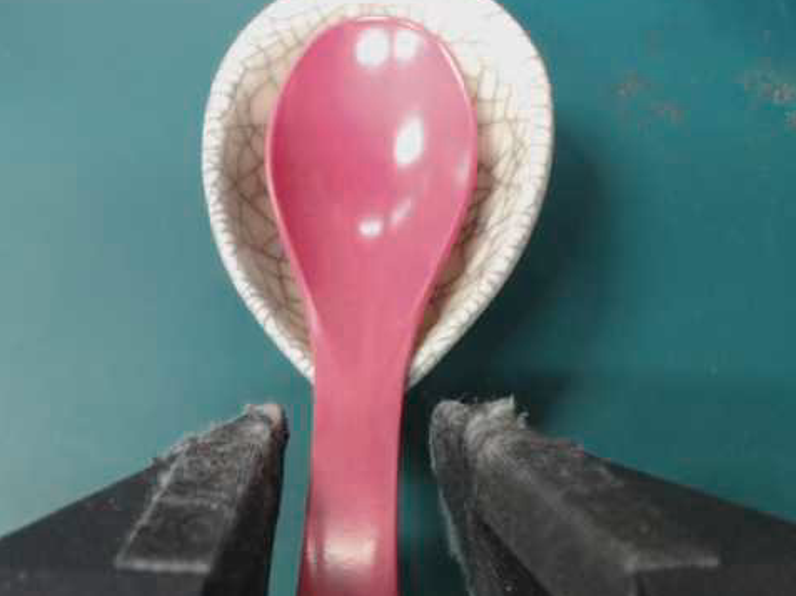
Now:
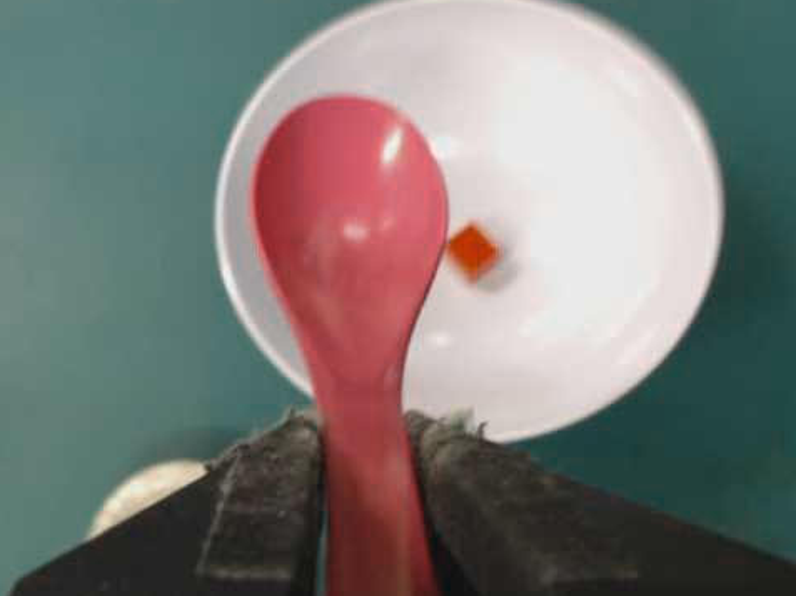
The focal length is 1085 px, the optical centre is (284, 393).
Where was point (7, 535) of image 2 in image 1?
[50, 157]
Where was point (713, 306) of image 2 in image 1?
out of view
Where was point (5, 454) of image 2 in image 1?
[53, 51]
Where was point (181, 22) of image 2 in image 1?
out of view
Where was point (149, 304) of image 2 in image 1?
out of view
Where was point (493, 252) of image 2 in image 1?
out of view
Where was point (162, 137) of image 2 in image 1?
out of view
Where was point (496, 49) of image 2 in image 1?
out of view
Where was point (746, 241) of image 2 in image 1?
out of view
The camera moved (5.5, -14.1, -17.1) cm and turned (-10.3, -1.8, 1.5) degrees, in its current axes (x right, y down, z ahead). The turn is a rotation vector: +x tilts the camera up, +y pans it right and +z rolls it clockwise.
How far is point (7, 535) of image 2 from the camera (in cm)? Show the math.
Match in image 1: (50, 157)
Lens distortion: small
Without the rotation = (50, 157) rotated by (10.3, 1.8, -1.5) degrees = (64, -49)
Disparity in y = -49 - 535 = -584 px
Pixels from centre = -49 - 393 = -442 px
Depth = (focal length · move down - pixels from centre · move ahead) / disparity = (1085 · (-14.1) - (-442) · (-17.1)) / (-584) = (-15298.5 - 7558.2) / (-584) = -22856.7 / (-584) = 39.1 cm
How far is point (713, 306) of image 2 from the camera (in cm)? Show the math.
Match in image 1: out of view, so can't triangulate
Depth ≈ 37.9 cm
